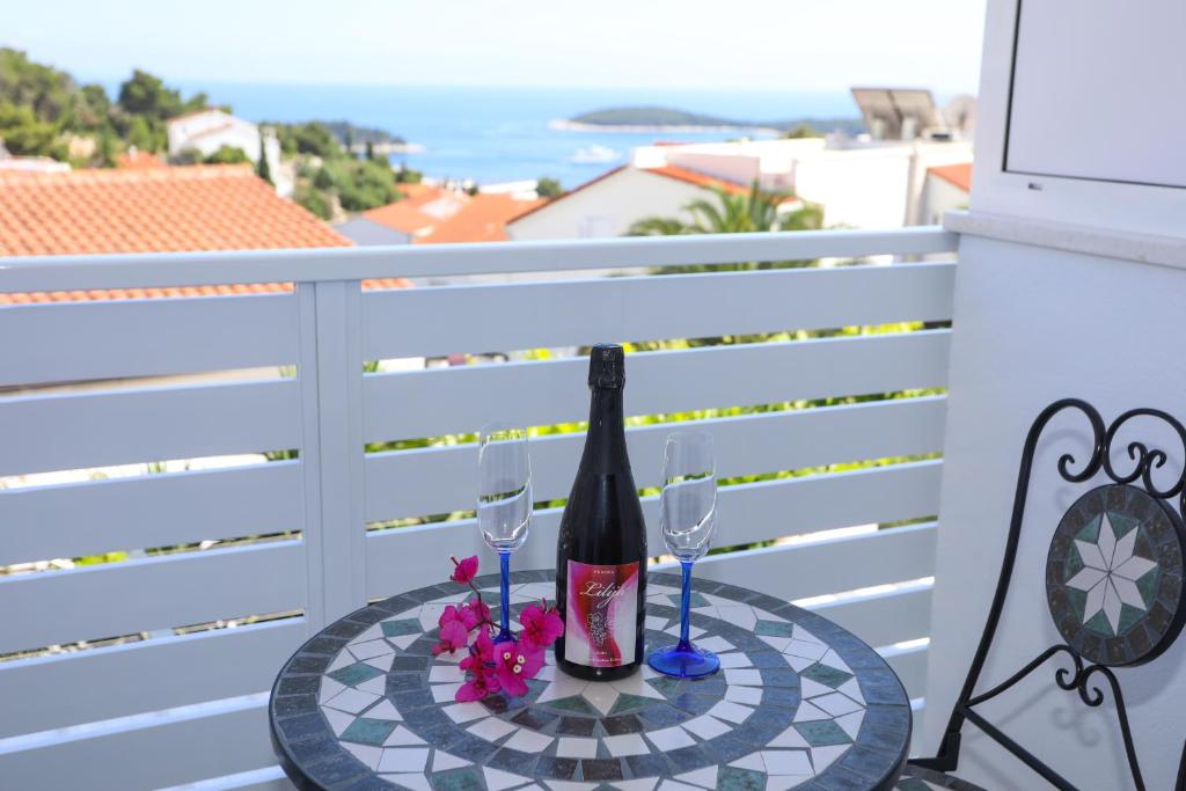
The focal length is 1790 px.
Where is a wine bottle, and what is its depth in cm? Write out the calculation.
Position in the image: (602, 541)
Edges: (598, 679), (607, 344)
Apparent size = sqrt((607 - 598)**2 + (679 - 344)**2) = 335 px
Real size ~ 30.3 cm
Distance = focal length * real size / apparent size = 1790 * 30.3 / 335 = 161.9 cm
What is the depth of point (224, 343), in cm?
175.5
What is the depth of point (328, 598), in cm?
178.4
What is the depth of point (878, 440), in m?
1.86
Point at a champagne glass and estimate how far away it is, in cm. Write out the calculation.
Position in the image: (688, 539)
Edges: (683, 676), (690, 432)
Apparent size = sqrt((690 - 683)**2 + (676 - 432)**2) = 244 px
Real size ~ 22.3 cm
Distance = focal length * real size / apparent size = 1790 * 22.3 / 244 = 163.6 cm
